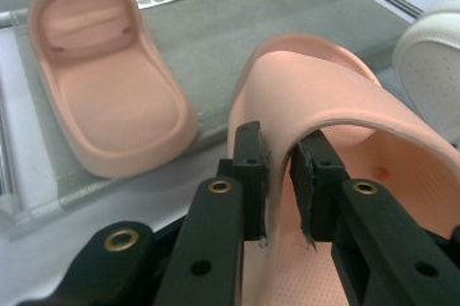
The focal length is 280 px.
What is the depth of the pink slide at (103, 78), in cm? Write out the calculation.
Real size ≈ 9.0 cm
Endpoints: (51, 105), (157, 52)
Size in pixels = sqrt((157 - 51)^2 + (105 - 52)^2) = 119 px
Distance = focal length * real size / size in pixels = 280 * 9.0 / 119 = 21.2 cm
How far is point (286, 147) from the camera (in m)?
0.096
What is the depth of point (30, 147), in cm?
21.4
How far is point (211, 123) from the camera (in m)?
0.234
